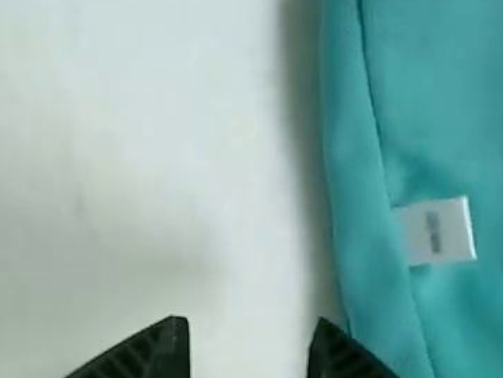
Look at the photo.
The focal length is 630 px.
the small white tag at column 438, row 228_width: 14 mm
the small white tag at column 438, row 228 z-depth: 138 mm
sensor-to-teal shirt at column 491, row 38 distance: 133 mm
